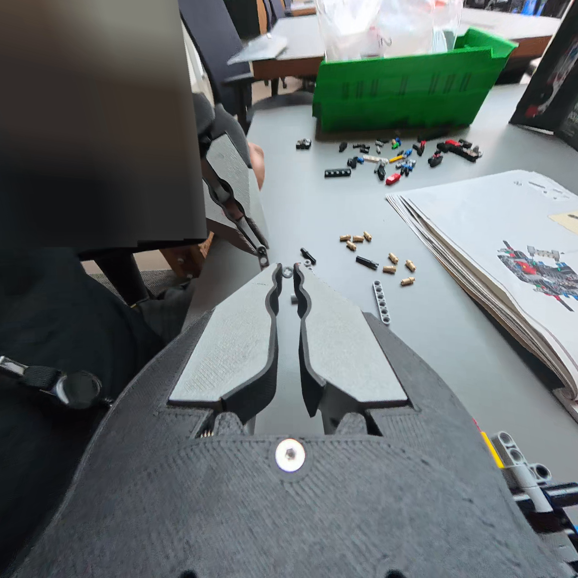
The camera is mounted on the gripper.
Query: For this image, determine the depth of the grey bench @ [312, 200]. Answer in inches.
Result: 13.0 inches
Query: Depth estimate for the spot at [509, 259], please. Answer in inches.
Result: 8.9 inches
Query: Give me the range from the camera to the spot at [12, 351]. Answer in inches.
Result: 6.7 inches
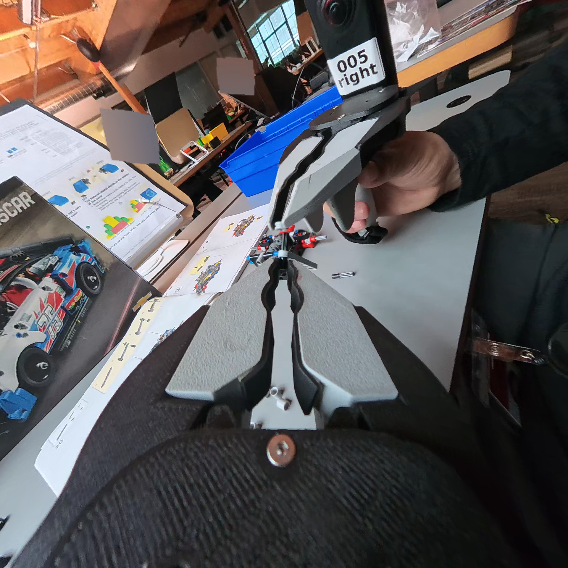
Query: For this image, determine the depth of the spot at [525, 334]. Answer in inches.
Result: 7.4 inches
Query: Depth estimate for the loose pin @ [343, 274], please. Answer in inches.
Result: 10.2 inches
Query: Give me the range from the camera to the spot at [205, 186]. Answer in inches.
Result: 94.5 inches
